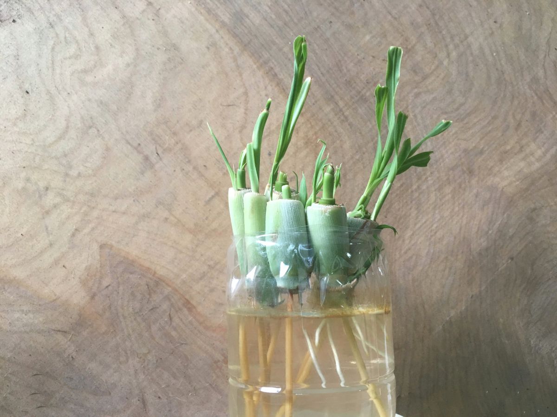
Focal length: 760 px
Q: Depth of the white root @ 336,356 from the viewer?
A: 13.1 inches.
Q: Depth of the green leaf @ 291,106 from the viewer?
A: 13.2 inches.
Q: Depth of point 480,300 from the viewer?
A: 16.5 inches.
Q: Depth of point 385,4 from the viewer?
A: 16.8 inches.
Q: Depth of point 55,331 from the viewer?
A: 16.2 inches.
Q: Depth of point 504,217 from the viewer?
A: 16.6 inches.
